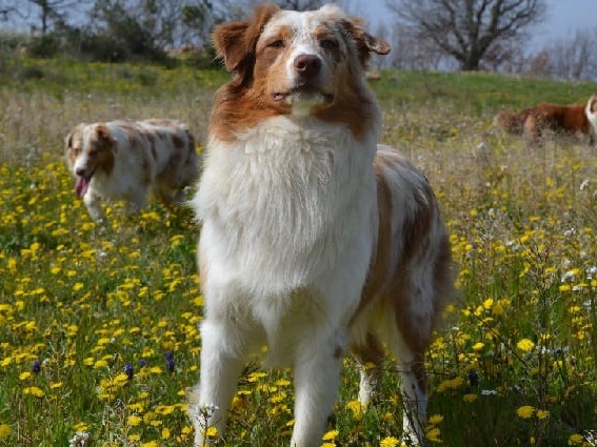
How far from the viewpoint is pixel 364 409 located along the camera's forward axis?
3756 mm

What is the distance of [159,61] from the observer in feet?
85.3

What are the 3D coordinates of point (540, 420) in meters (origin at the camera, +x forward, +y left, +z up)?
(3.19, -0.97, -0.79)

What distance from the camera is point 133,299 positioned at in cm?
527

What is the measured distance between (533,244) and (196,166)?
5553 mm

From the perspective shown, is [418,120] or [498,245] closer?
[498,245]

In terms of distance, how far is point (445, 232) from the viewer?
4.27 meters

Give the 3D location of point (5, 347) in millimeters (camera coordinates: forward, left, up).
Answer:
(4054, 1476, -627)

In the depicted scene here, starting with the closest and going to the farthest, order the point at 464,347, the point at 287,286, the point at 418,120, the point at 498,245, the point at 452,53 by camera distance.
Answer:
the point at 287,286
the point at 464,347
the point at 498,245
the point at 418,120
the point at 452,53

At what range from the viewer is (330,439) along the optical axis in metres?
3.10

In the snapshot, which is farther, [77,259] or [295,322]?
[77,259]

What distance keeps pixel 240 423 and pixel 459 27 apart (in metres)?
46.7

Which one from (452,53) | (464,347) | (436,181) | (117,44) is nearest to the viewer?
(464,347)

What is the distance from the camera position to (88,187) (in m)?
8.15

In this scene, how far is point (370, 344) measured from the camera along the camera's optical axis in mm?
4284

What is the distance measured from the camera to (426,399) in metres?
3.84

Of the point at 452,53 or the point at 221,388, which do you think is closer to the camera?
the point at 221,388

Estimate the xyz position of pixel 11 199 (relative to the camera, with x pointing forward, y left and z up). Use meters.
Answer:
(7.40, 2.65, 0.22)

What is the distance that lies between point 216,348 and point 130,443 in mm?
776

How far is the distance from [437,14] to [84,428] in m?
47.1

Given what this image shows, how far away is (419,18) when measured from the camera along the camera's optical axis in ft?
156

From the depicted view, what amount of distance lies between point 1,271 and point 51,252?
2.39 feet

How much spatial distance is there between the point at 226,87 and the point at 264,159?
1.27ft
